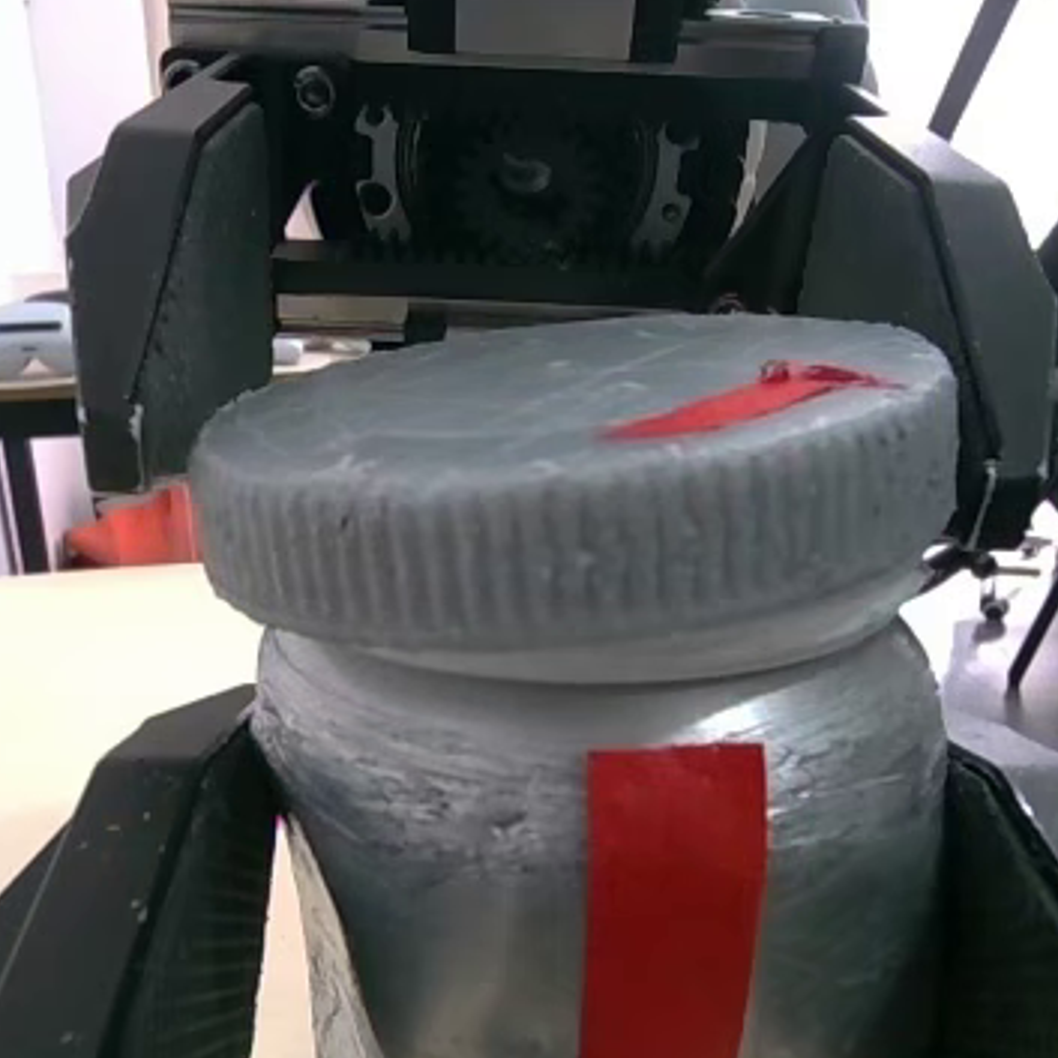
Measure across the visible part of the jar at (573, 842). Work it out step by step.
Physical span ≈ 4.3 cm
Edge pixels: (295, 842), (939, 842)
Span in the image = 939 - 295 = 644 px
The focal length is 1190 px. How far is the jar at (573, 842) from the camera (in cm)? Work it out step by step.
Depth = focal length * physical span / span in the image = 1190 * 4.3 / 644 = 7.9 cm
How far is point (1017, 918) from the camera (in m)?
0.072
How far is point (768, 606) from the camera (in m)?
0.065
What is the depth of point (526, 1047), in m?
0.072
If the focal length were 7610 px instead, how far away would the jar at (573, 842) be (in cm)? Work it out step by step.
Depth = focal length * physical span / span in the image = 7610 * 4.3 / 644 = 50.8 cm
